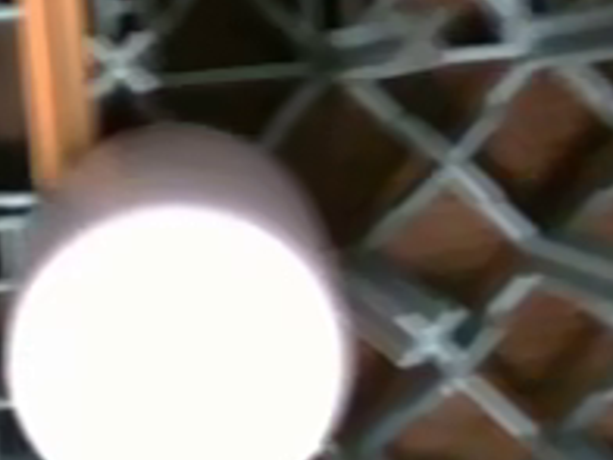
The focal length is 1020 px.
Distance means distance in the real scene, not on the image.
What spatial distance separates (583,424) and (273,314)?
5.74 inches

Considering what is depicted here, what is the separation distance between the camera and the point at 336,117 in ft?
0.89

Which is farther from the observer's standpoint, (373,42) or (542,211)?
(542,211)

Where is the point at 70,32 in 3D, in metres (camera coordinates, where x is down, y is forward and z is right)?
(-0.046, 0.239, -0.056)

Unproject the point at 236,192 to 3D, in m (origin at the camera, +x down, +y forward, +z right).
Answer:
(-0.006, 0.175, -0.013)

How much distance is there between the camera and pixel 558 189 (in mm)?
287

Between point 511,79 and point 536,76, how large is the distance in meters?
0.01

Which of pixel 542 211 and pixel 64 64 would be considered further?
pixel 542 211

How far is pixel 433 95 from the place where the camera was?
27.0 centimetres

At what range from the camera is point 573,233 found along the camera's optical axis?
0.28 m

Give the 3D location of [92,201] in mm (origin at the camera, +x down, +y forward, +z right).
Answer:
(-5, 173, -37)

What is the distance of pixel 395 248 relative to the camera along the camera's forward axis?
0.922ft

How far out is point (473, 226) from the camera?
28.3 cm

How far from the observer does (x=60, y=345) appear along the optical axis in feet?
0.54

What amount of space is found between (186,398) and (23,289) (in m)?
0.03

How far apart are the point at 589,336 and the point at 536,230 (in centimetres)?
3.7

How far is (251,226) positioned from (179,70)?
0.10m

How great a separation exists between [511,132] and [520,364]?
6.4 cm

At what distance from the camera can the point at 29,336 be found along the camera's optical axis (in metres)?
0.17

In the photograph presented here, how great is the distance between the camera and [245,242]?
6.56 inches
